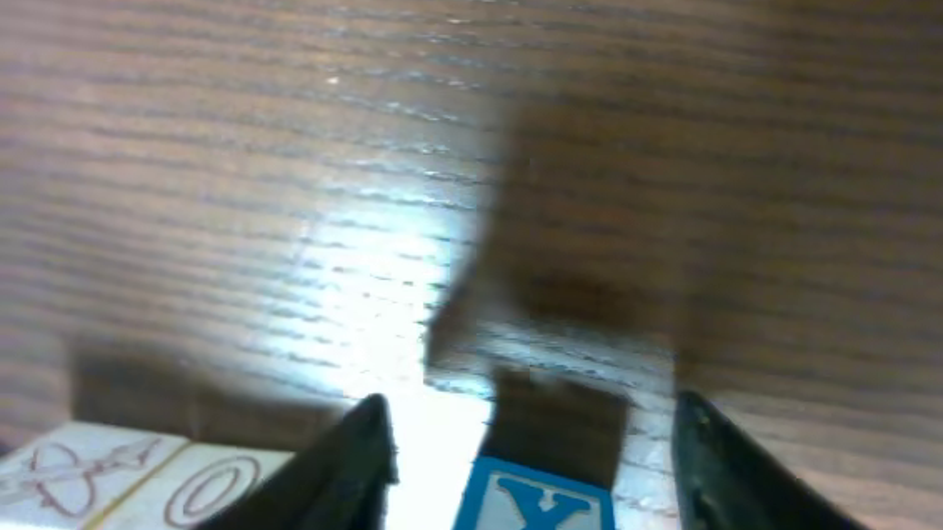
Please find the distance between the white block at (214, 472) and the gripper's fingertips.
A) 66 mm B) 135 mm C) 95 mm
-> A
